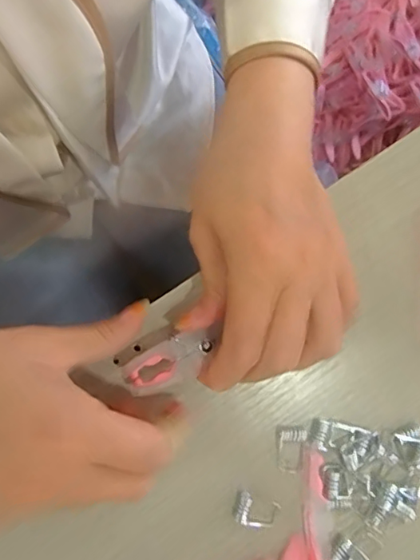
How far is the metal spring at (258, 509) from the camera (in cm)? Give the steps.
Edge pixels: (232, 503), (275, 520)
Physical span ≈ 2.4 cm
Apparent span = sqrt((275 - 232)^2 + (520 - 503)^2) = 46 px
Focal length ≈ 520 px
Depth = focal length * physical span / apparent span = 520 * 2.4 / 46 = 27.1 cm
